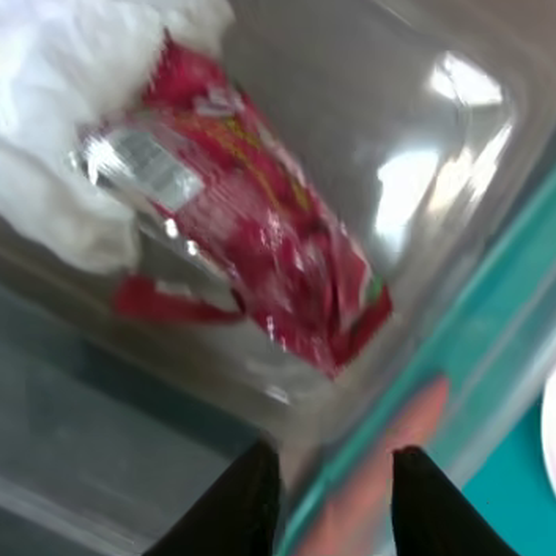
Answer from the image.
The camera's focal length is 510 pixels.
When the crumpled white napkin seen at (21, 109) is dragged toward the photo's centre, which side of it trails, right or left?
A: left
B: right
Answer:
A
Panning which way, left or right, would bring the crumpled white napkin seen at (21, 109) through the centre of the view before it exits?
A: left
B: right
Answer:
A
